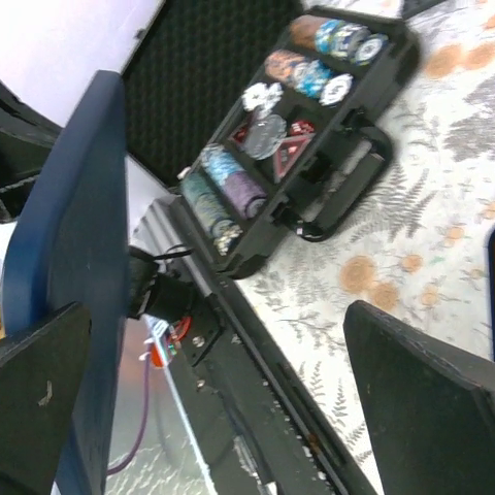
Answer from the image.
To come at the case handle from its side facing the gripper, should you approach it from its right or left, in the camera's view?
left
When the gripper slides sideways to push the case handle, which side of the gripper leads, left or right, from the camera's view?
right
